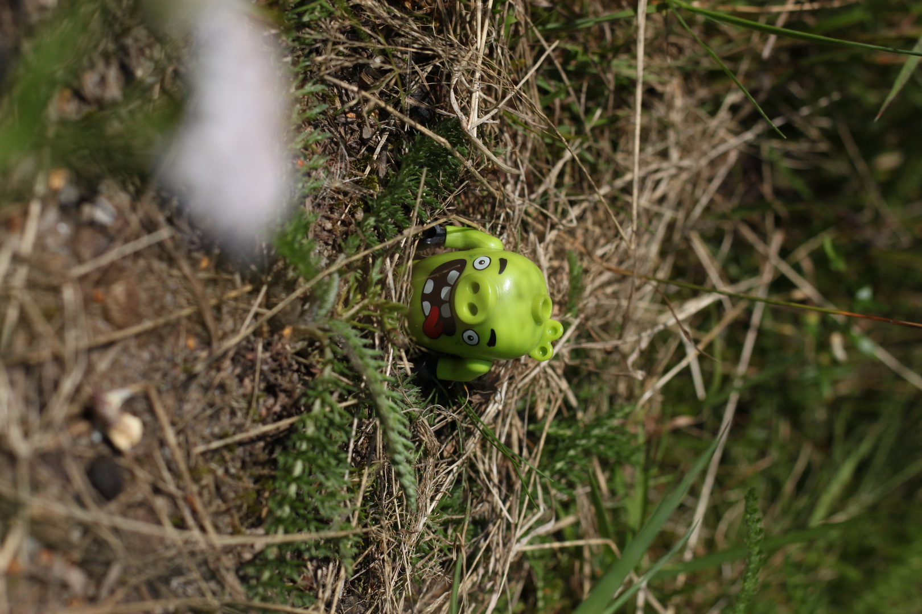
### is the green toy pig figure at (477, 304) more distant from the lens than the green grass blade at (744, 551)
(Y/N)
N.

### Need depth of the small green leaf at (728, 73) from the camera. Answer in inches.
~7.3 in.

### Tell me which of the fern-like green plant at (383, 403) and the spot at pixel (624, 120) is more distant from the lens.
The spot at pixel (624, 120).

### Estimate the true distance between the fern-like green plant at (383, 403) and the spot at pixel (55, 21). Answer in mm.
~108 mm.

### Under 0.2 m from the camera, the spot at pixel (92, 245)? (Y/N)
Y.

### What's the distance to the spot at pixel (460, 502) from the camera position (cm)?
~20.6 cm.

